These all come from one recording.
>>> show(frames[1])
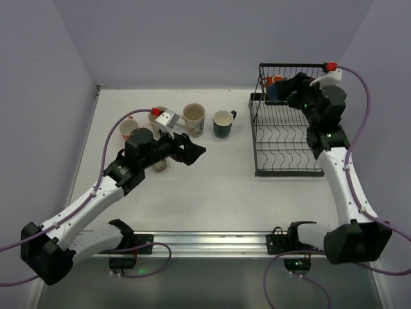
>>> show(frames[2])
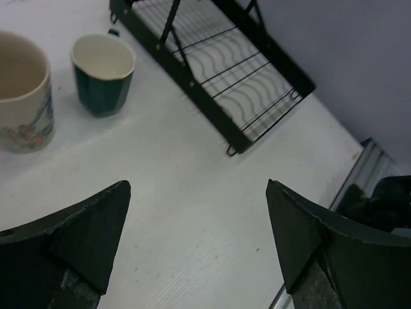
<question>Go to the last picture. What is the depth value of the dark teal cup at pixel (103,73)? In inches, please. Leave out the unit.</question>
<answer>13.8</answer>
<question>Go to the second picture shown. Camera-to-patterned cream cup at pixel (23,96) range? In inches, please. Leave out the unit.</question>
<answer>9.7</answer>
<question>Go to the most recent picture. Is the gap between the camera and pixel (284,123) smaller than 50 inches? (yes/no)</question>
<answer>yes</answer>
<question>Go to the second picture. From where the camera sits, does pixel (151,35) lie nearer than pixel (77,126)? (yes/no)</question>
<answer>no</answer>
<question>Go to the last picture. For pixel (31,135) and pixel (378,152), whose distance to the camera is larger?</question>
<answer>pixel (378,152)</answer>
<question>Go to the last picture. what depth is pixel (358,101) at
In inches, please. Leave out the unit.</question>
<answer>26.2</answer>
